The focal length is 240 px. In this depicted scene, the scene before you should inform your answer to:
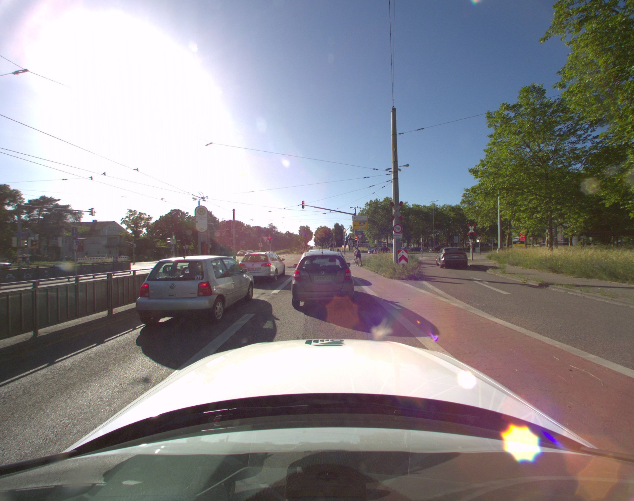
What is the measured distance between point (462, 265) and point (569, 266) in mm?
6378

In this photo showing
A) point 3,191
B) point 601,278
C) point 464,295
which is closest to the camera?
point 464,295

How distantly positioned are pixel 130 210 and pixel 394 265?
73527 mm

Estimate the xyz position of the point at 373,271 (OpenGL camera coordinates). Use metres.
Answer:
(3.53, -1.51, -16.02)

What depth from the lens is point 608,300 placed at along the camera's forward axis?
6888 millimetres

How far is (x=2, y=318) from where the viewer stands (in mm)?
3719

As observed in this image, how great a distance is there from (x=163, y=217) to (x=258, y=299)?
2733 inches

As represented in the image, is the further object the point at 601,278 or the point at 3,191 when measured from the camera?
the point at 3,191

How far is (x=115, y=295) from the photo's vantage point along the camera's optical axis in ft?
19.1

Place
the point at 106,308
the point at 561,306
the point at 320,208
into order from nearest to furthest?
the point at 106,308 → the point at 561,306 → the point at 320,208

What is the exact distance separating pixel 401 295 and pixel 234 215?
1091 centimetres

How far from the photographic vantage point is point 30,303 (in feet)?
13.5

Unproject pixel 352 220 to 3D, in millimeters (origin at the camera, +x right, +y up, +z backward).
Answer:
(3874, 3495, -29690)

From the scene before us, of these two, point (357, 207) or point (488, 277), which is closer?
point (488, 277)

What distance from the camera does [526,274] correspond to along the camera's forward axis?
1245 centimetres

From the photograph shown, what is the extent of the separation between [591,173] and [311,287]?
27274 millimetres

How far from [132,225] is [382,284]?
7698cm

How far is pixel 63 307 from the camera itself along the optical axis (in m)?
4.62

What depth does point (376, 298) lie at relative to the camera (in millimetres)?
7483

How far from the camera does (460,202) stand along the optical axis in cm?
4862

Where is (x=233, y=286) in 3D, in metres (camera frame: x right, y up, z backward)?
(-2.17, -0.90, -5.85)

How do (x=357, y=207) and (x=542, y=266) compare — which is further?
(x=357, y=207)

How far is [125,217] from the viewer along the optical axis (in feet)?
208
